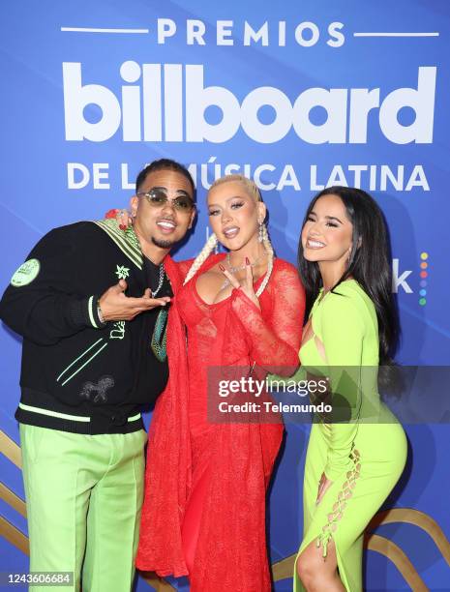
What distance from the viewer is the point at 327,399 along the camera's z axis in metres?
2.00

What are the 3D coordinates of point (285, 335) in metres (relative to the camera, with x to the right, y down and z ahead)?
(0.22, 0.14, 2.01)

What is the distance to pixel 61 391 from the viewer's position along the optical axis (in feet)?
6.43

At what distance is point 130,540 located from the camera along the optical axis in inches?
87.7

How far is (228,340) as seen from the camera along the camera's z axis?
2.02m

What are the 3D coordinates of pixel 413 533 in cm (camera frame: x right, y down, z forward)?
(93, 117, 272)

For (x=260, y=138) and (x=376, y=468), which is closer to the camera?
(x=376, y=468)

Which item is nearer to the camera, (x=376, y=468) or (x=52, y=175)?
(x=376, y=468)

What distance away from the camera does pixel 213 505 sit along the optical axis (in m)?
2.07

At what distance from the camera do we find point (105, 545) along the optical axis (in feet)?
7.15

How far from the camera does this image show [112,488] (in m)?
2.14

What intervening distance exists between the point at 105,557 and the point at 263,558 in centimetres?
63

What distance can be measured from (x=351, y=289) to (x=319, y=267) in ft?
0.86

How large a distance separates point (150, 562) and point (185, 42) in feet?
7.09

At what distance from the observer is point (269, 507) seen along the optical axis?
107 inches

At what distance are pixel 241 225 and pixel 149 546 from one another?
4.35 feet

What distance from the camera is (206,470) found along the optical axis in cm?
214

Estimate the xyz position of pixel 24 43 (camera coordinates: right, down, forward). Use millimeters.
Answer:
(-850, -1074, 2352)

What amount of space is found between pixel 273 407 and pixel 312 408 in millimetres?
251

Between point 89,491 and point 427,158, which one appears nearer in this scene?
point 89,491

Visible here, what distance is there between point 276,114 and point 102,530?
186 centimetres
